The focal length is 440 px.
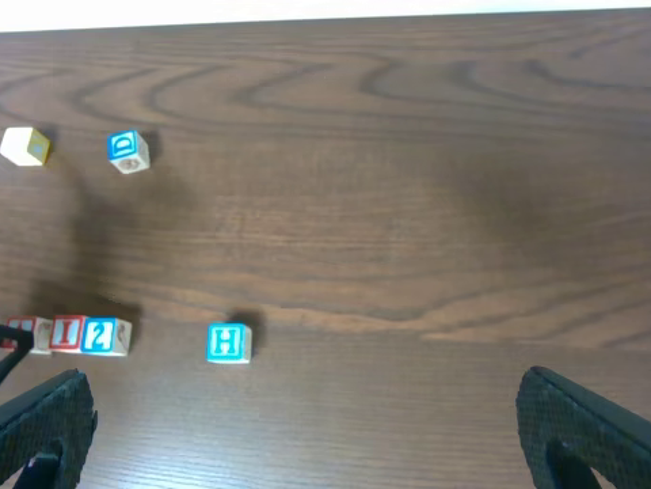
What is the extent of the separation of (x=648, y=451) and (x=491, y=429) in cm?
32.4

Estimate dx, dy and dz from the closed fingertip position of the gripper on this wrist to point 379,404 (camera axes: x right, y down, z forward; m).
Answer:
(0.050, 0.097, 0.270)

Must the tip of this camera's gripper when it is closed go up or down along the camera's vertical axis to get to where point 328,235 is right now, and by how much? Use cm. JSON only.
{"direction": "up", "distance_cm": 4.3}

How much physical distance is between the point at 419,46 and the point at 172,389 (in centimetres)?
42.2

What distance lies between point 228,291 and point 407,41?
325mm

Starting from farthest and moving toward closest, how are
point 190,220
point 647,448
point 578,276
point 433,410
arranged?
point 190,220 > point 578,276 > point 433,410 > point 647,448

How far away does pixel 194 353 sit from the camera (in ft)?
1.268

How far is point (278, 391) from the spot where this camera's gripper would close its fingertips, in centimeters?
29.4

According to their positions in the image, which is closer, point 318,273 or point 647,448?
point 647,448

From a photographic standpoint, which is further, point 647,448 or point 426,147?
point 426,147

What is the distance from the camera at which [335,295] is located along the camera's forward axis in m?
0.396

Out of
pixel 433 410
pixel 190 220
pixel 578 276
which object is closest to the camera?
pixel 433 410

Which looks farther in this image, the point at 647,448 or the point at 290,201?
the point at 290,201

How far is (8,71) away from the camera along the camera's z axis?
1.654ft

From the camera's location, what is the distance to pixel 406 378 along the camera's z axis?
1.214ft

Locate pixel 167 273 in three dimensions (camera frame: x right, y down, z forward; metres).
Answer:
(-0.151, 0.028, 0.412)

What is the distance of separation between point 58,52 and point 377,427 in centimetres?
54.7

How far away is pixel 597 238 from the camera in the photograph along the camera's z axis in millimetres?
397

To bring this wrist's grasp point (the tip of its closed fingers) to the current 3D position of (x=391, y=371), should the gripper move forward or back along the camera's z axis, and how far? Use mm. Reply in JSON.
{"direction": "forward", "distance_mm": 278}

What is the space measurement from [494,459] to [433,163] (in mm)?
259

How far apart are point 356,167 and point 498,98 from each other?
6.28 inches

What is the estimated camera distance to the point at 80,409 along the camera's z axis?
90mm

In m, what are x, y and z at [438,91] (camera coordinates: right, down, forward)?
(0.115, -0.156, 0.455)

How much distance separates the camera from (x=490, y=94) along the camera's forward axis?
0.450 meters

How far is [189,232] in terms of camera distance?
1.390 feet

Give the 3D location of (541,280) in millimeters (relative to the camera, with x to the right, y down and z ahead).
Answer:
(185, 31, 388)

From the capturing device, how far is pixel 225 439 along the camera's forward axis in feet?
1.191
